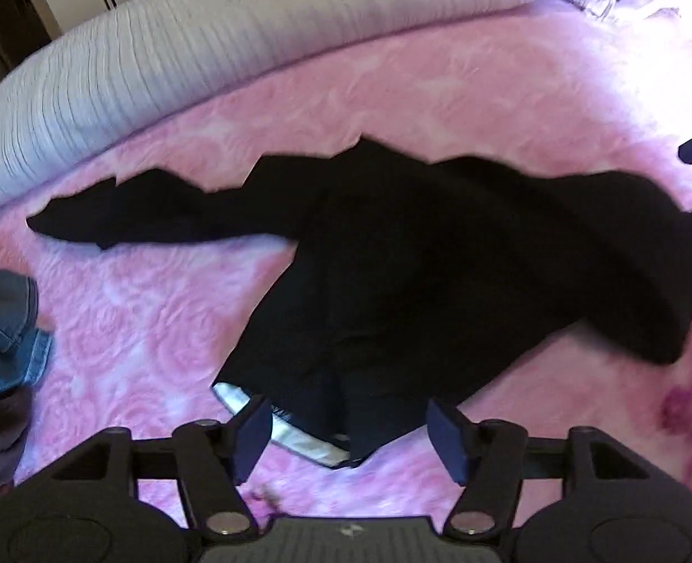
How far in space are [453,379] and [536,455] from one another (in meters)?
0.222

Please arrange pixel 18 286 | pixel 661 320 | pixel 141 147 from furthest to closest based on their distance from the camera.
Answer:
pixel 141 147 > pixel 18 286 > pixel 661 320

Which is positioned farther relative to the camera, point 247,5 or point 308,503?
point 247,5

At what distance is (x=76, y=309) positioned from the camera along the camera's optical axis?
0.386 metres

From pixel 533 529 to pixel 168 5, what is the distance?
779 millimetres

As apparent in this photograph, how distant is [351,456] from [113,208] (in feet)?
1.257

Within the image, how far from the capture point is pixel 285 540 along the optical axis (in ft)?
0.182

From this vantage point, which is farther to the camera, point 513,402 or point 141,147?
point 141,147

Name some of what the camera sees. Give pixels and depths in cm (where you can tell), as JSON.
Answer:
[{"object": "ribbed white duvet", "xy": [136, 58], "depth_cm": 49.7}, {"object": "pink bedspread", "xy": [148, 337]}, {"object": "black long-sleeved garment", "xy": [415, 259], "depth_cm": 34.1}]

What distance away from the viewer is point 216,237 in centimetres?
42.4

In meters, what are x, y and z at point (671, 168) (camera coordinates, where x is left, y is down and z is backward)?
(-0.452, -0.169, -0.432)

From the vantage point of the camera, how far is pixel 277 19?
1.800 ft

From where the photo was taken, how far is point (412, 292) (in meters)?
0.336

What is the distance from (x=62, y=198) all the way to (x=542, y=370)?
614 millimetres

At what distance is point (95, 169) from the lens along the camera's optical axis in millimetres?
536

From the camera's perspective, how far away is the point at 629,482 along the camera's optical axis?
5.9 centimetres

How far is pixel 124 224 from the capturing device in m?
0.428

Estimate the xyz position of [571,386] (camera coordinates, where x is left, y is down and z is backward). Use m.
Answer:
(-0.188, 0.085, -0.301)
